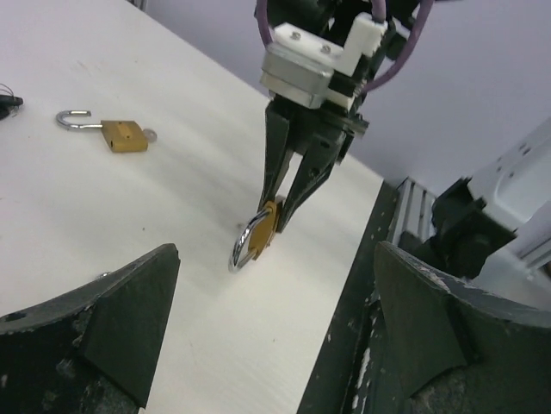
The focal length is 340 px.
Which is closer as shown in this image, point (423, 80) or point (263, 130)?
point (263, 130)

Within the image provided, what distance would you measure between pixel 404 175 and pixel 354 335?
0.445m

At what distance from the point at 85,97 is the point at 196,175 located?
179 mm

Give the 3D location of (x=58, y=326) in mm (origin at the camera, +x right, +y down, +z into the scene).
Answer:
(-45, 24, 68)

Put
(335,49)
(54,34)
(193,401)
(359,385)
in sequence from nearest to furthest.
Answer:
(335,49) → (193,401) → (359,385) → (54,34)

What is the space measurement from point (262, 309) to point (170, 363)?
0.328 ft

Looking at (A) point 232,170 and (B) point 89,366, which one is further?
(A) point 232,170

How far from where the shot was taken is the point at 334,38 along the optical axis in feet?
0.913

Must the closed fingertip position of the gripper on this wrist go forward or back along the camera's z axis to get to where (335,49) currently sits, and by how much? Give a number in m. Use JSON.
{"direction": "forward", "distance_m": 0.050}

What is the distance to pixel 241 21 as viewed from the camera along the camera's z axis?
70.5 centimetres

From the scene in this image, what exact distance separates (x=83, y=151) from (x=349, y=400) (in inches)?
14.59

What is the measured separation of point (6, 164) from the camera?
0.309 metres

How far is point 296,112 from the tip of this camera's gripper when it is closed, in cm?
13.6

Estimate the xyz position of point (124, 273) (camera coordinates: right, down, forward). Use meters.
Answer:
(-0.050, 0.021, 0.106)

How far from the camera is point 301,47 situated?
0.621ft

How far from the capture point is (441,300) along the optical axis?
87 millimetres

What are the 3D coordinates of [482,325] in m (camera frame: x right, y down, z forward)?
(0.042, 0.025, 0.070)

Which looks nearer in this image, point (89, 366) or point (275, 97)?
point (89, 366)

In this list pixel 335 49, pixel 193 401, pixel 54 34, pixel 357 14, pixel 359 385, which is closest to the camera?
pixel 335 49

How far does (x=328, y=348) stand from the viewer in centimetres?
34.9

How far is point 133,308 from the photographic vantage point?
10.2 centimetres

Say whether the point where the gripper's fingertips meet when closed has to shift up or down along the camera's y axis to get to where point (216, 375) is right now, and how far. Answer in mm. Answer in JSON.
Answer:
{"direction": "down", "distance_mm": 115}

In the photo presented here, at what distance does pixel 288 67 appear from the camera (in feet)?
0.626

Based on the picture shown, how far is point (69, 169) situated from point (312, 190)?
0.246m

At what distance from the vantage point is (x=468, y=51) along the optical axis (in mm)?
575

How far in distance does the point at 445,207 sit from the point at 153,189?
1.118 feet

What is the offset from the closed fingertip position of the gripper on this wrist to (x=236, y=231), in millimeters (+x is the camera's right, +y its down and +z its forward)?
(-48, 9, 235)
